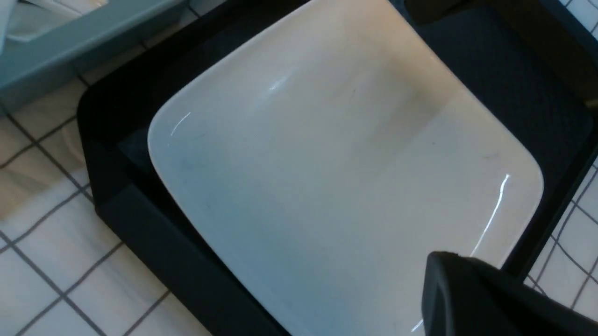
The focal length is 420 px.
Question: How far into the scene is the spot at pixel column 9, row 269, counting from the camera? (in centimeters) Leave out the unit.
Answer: 22.6

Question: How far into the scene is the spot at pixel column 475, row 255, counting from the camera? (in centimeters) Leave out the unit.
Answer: 31.5

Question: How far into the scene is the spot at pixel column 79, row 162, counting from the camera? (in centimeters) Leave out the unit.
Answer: 25.1

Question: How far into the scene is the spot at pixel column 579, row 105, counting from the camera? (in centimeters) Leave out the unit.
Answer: 39.9

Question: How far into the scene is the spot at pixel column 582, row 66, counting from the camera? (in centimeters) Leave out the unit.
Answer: 38.8

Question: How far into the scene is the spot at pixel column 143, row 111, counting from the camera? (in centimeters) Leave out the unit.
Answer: 27.1

